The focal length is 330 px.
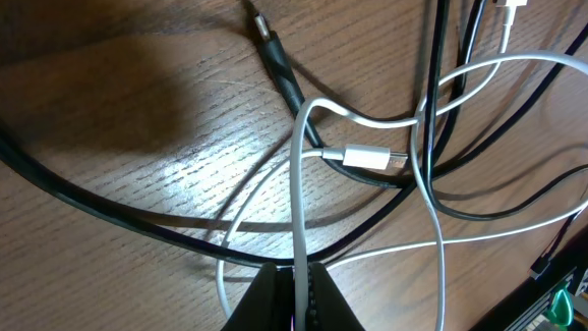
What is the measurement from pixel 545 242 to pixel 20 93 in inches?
17.85

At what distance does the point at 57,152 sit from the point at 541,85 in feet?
0.781

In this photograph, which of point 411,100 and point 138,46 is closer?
point 138,46

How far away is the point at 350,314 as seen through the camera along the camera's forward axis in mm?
64

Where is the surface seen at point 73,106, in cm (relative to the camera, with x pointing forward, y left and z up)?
(9.0, 6.1, 1.6)

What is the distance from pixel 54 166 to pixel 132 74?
35 millimetres

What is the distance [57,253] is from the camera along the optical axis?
106 mm

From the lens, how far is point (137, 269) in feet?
0.405

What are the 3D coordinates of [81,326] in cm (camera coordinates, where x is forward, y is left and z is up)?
(12.3, 8.0, -6.0)

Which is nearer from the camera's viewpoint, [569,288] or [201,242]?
[201,242]

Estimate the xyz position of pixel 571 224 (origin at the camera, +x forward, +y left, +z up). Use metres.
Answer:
(0.369, -0.312, -0.066)

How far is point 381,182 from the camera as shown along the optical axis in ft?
0.542

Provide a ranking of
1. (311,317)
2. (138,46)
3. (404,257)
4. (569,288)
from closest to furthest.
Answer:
(311,317), (138,46), (404,257), (569,288)

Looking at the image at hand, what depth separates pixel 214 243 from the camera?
13.1cm

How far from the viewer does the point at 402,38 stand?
0.442 feet

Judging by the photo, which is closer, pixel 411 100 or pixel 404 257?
pixel 411 100

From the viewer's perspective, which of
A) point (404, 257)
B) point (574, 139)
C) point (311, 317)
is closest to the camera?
point (311, 317)

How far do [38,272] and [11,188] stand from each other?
0.032 metres

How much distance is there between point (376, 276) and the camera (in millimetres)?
212

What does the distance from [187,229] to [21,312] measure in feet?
0.191

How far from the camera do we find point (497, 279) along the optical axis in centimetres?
33.5

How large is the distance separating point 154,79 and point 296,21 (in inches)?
1.95

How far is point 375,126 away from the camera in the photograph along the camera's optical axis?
0.477ft
